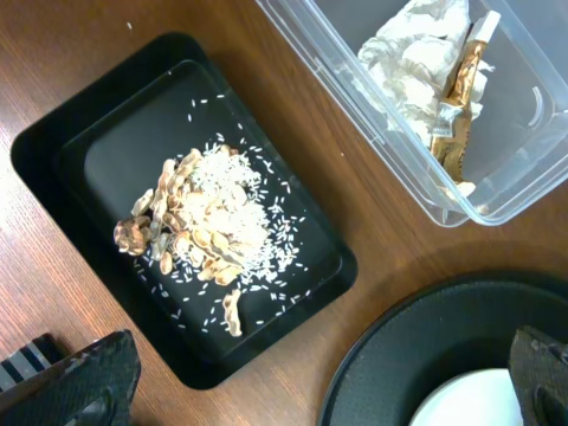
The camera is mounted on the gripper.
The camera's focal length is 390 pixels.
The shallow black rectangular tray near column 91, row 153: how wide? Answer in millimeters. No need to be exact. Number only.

191

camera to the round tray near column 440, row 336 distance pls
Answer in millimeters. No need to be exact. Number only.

385

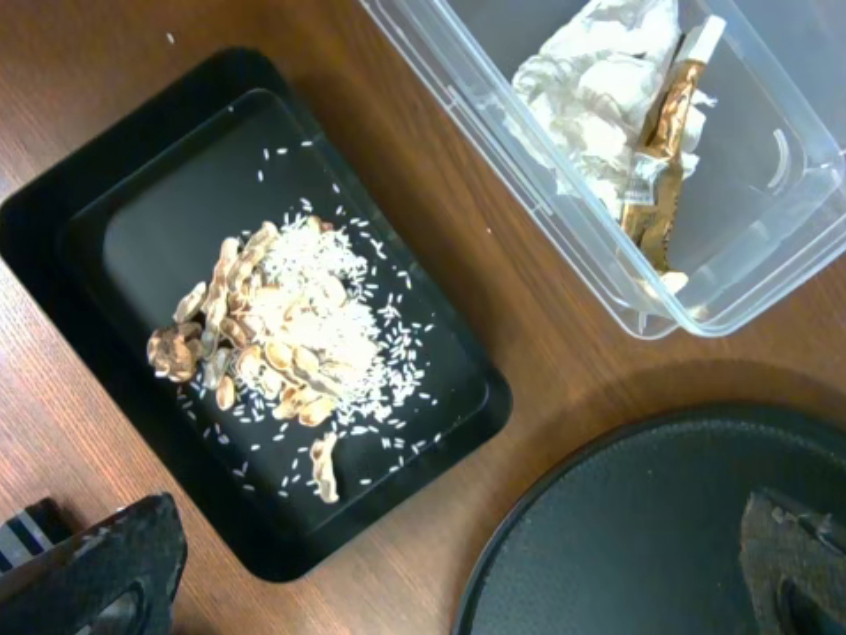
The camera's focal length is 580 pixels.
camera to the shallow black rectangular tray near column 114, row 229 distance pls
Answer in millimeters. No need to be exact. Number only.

358

